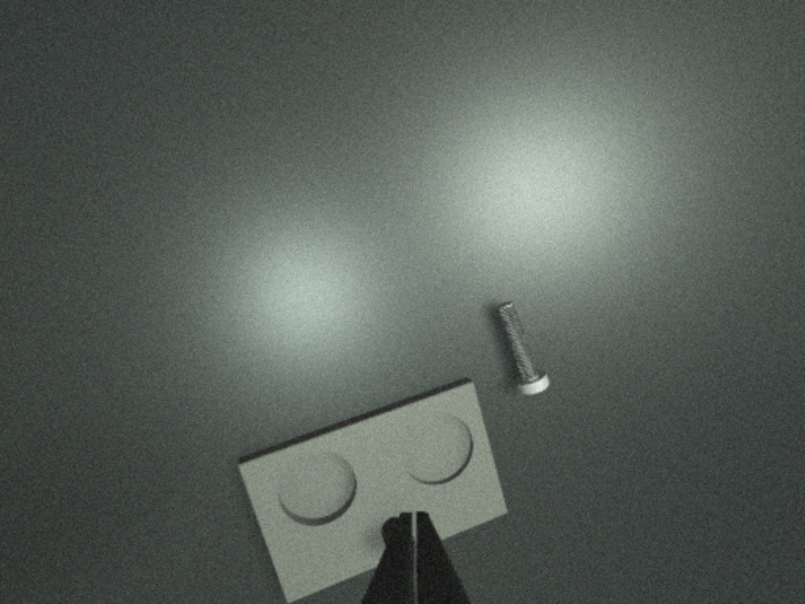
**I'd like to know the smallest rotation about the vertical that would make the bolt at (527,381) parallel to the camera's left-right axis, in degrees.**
68 deg

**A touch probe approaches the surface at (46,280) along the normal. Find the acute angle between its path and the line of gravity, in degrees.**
0 deg

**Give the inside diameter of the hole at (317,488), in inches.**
1.4 inches

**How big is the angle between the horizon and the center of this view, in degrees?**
76 deg

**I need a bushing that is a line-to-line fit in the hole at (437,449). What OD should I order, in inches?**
1.4 inches

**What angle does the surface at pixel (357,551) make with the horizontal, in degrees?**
0 deg

